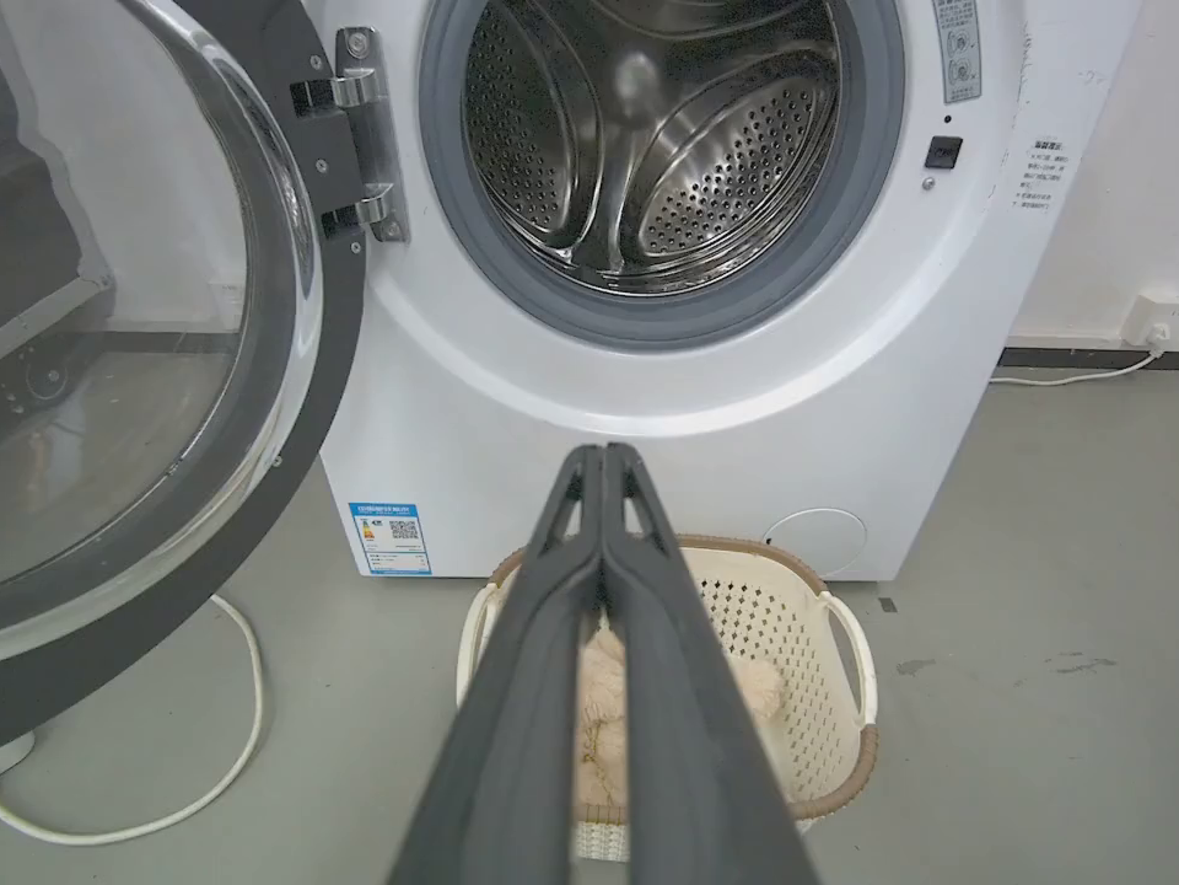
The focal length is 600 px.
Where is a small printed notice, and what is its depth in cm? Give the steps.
Location: (387, 524)
Opposite edges: (361, 545), (422, 533)
Size in the image = √((422 − 361)² + (545 − 533)²) = 62 px
Real size ≈ 6.8 cm
Depth = focal length × real size ÷ size in the image = 600 × 6.8 ÷ 62 = 65.8 cm
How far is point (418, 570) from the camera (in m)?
0.66
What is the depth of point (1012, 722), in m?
0.58
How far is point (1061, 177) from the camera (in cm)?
41.5
